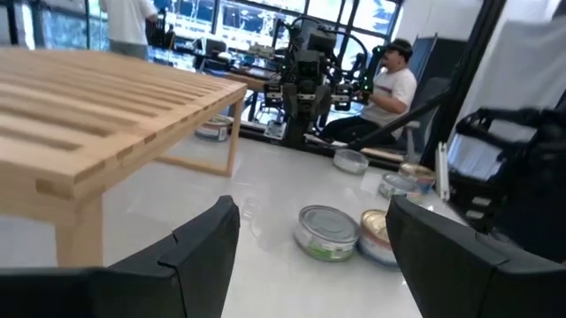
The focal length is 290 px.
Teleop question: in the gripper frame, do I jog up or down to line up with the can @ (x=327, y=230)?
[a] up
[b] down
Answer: b
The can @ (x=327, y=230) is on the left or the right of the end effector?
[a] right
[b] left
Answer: a
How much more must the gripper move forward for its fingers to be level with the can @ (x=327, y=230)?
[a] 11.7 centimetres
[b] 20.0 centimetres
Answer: b
